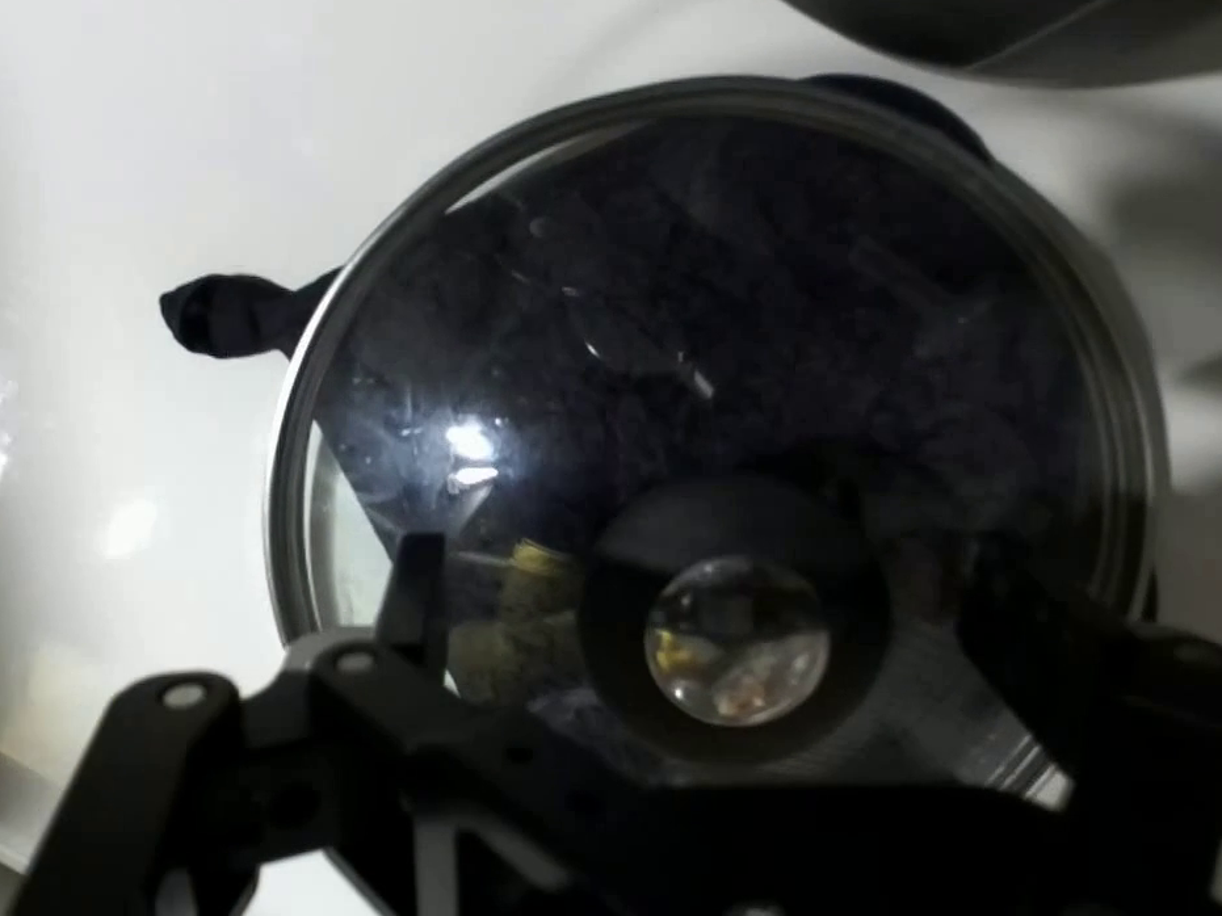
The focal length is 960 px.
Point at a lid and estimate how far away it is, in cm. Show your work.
Position in the image: (712, 362)
Opposite edges: (281, 420), (1149, 436)
Apparent size = √((1149 − 281)² + (436 − 420)²) = 868 px
Actual size ≈ 19.1 cm
Depth = focal length × actual size / apparent size = 960 × 19.1 / 868 = 21.1 cm
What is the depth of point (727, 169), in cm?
19.9
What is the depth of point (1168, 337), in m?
0.22
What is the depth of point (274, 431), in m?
0.22
